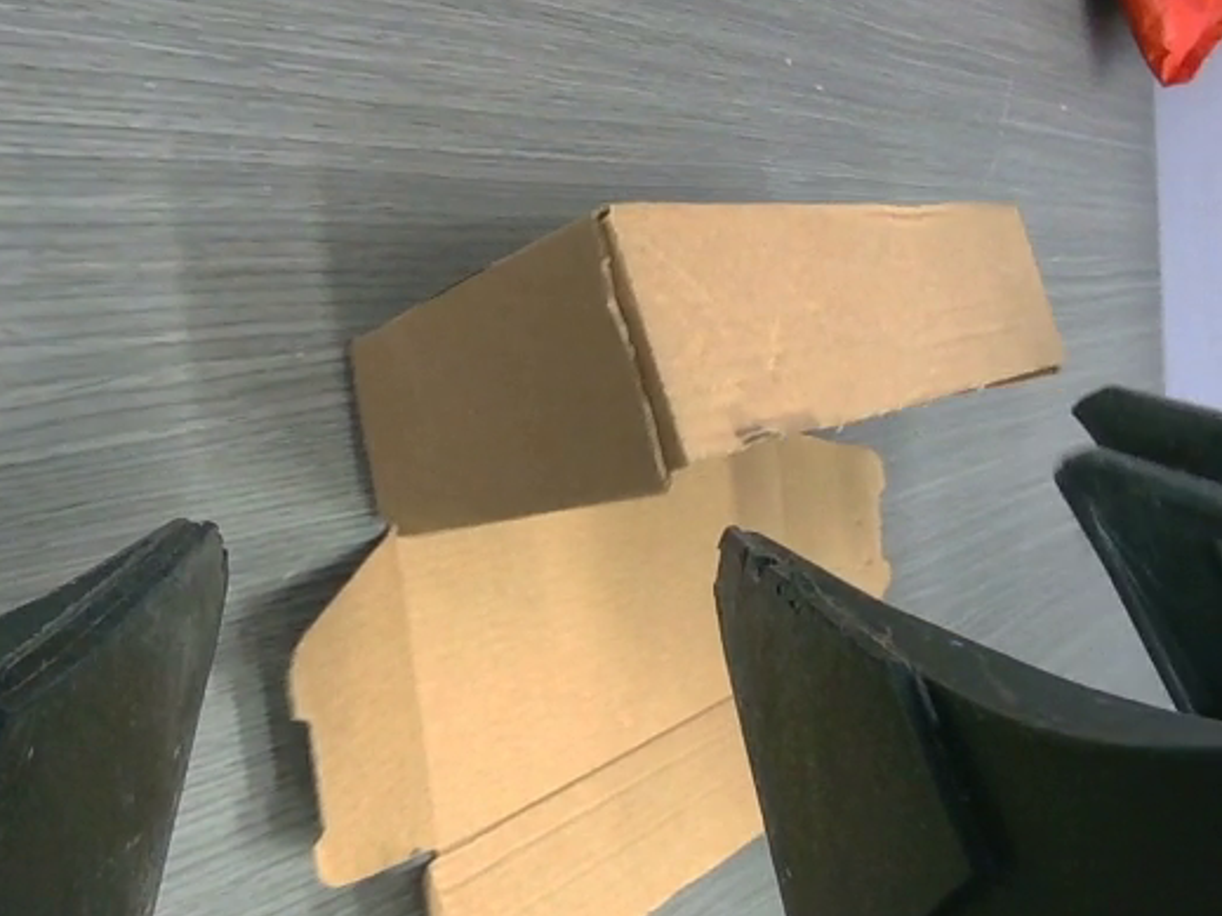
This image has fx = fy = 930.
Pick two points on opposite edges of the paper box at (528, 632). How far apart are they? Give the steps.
Actual span ≈ 18.4 cm
Endpoints: (375, 872), (802, 206)
Span in pixels = √((802 - 375)² + (872 - 206)²) = 791 px
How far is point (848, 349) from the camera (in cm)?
19.9
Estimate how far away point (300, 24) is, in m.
0.224
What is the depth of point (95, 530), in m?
0.194
